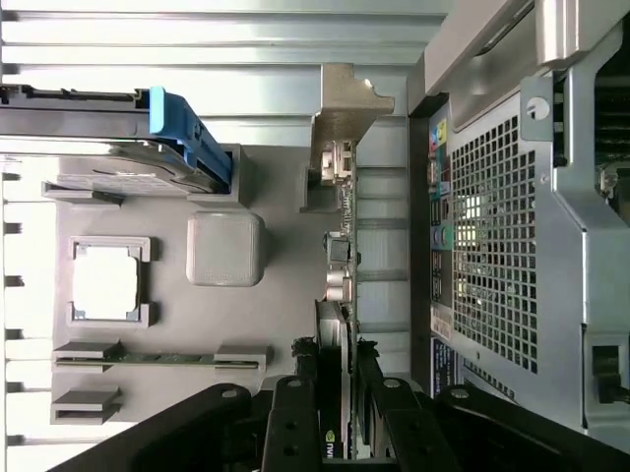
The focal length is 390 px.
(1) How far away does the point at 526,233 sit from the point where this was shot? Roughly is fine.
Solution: The depth is 16cm.
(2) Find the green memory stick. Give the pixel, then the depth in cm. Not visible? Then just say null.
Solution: 157,359, 27cm
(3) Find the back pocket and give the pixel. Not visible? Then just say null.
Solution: null
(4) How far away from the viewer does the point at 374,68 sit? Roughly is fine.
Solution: 30cm.
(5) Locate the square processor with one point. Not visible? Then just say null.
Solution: 103,281
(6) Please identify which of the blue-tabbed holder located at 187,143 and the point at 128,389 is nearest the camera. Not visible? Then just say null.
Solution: It's the blue-tabbed holder located at 187,143.
